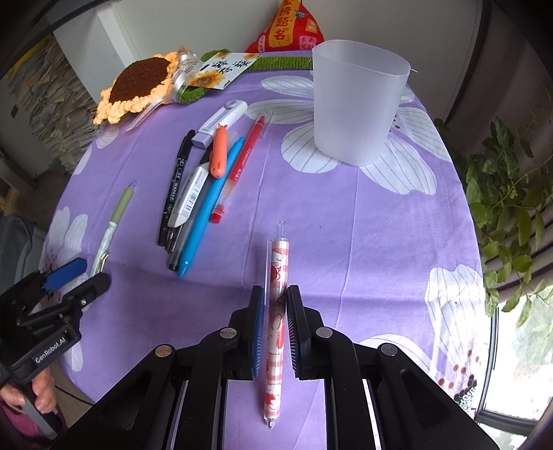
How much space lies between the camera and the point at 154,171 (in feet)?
0.670

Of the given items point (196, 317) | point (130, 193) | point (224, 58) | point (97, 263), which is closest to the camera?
point (196, 317)

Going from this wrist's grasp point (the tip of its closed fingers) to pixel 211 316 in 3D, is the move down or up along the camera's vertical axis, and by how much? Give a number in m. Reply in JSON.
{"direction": "down", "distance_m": 0.020}

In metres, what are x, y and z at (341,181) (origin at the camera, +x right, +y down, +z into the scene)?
(0.057, -0.046, 0.170)

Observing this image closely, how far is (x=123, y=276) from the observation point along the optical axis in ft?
0.523

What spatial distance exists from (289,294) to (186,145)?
189 mm

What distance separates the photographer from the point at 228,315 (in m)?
0.139

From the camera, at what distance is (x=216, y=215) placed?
0.166m

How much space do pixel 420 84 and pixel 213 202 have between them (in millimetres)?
743

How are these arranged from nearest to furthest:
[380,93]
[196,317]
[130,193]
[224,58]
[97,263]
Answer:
[380,93] → [196,317] → [97,263] → [130,193] → [224,58]

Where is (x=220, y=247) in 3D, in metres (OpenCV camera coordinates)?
(-0.041, 0.008, 0.159)

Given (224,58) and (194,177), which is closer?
(194,177)

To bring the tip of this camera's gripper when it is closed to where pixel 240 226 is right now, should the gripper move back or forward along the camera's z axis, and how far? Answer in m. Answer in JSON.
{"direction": "forward", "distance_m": 0.035}

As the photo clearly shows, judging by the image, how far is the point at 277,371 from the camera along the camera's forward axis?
11.1cm

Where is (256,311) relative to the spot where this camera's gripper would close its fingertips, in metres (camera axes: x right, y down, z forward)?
(-0.009, -0.002, -0.034)

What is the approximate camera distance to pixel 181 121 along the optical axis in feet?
0.768

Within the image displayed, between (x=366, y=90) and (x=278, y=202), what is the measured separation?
10.8cm

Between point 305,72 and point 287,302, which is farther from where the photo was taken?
point 305,72

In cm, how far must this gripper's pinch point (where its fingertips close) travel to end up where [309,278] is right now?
2.7

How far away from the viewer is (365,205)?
0.159 m

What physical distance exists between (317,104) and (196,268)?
159 millimetres

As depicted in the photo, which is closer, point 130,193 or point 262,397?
point 262,397

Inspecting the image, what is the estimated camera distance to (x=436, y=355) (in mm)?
105

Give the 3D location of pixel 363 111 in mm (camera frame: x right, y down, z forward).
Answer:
(62, -87, 121)

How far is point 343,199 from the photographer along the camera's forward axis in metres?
0.163

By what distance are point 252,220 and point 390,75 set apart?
0.471 feet

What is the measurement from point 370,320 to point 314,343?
0.072m
